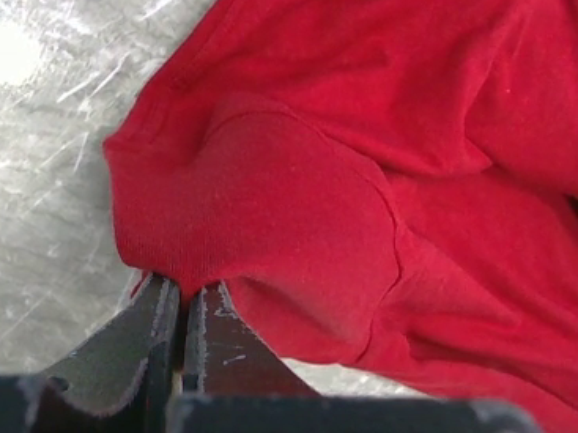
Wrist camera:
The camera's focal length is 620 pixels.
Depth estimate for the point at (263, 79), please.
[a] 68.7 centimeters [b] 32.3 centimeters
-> [b]
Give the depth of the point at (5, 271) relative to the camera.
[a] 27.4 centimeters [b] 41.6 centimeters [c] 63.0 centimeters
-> [a]
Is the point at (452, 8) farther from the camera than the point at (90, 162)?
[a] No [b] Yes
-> [b]
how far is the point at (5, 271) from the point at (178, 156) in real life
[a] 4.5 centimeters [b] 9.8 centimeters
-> [b]
